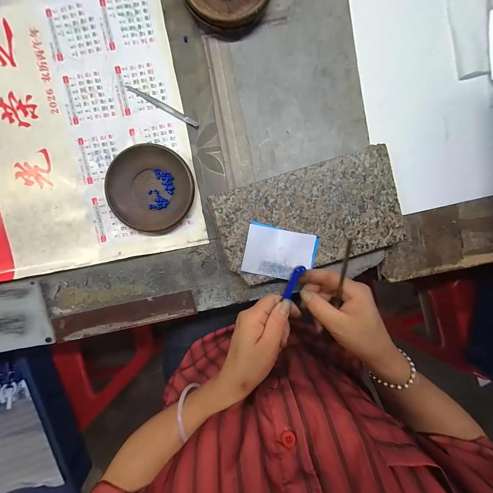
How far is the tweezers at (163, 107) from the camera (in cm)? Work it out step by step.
Edges: (125, 85), (198, 126)
True size parallel to the image plane ≈ 11.4 cm
Size in the image = √((198 - 125)² + (126 - 85)²) = 84 px
Focal length ≈ 220 px
Depth = focal length × true size / size in the image = 220 × 11.4 / 84 = 29.9 cm
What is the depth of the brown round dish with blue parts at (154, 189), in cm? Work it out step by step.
Edges: (149, 143), (149, 234)
True size parallel to the image plane ≈ 12.4 cm
Size in the image = 234 - 143 = 91 px
Depth = focal length × true size / size in the image = 220 × 12.4 / 91 = 30.0 cm
